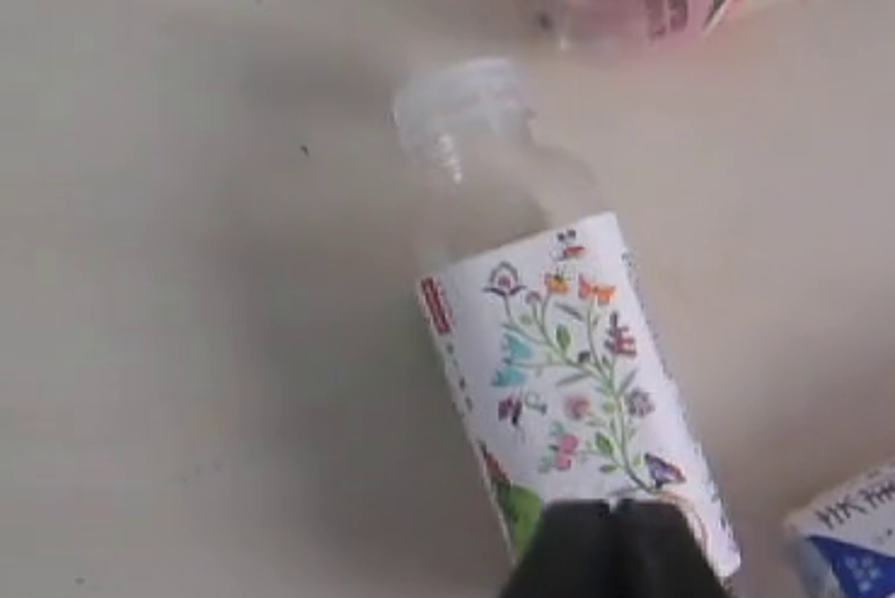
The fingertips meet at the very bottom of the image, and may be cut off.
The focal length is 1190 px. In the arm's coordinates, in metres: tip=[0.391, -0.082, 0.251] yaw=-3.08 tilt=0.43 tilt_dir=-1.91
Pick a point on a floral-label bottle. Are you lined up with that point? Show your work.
Floral-label bottle: at (555, 349)
Where the gripper would land: (477, 410)
Gap right in the picture: about 0.021 m
Gap up in the picture: about 0.017 m
Picture right, in the arm's axes = (cos(yaw), sin(yaw)) = (cos(-3.08), sin(-3.08)) = (-0.998, -0.062)
Picture up, in the arm's axes = (-sin(yaw), cos(yaw)) = (0.062, -0.998)
Move = gap right * picture right + gap up * picture up = 0.021 * (-0.998, -0.062) + 0.017 * (0.062, -0.998) = (-0.020, -0.018) m
Target = tip + move = (0.391, -0.082) + (-0.020, -0.018) = (0.371, -0.100) m
Distance to move = sqrt((-0.020)^2 + (-0.018)^2) = 0.027 m
Lined up (within 0.02 m)? 0.027 >= 0.02, so no
